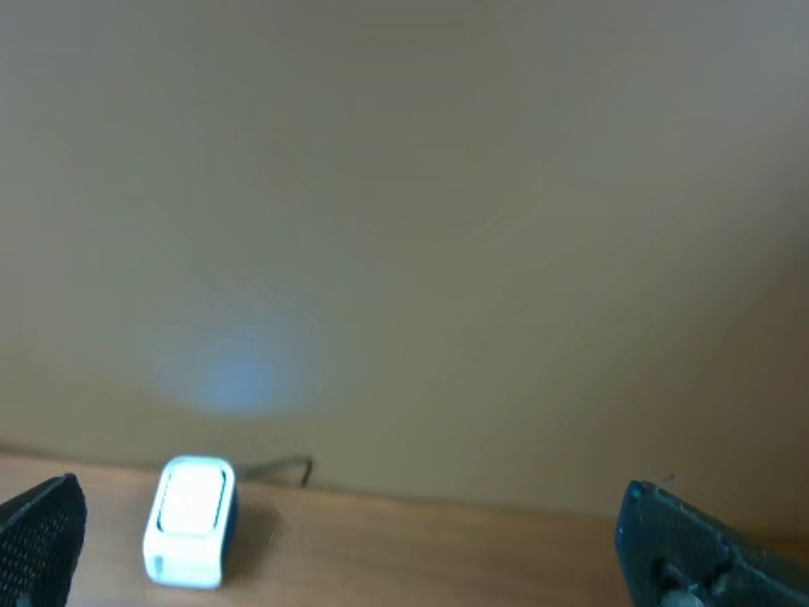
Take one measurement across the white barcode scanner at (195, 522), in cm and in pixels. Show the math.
Real size ≈ 9.8 cm
Endpoints: (151, 512), (233, 531)
Size in pixels = √((233 − 151)² + (531 − 512)²) = 84 px
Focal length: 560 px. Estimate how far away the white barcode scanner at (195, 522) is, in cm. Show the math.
Depth = focal length × real size / size in pixels = 560 × 9.8 / 84 = 65.3 cm
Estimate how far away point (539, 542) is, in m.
0.695
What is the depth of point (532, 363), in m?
0.606
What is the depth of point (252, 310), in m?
0.615
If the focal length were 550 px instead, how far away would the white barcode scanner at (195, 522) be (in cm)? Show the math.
Depth = focal length × real size / size in pixels = 550 × 9.8 / 84 = 64.2 cm
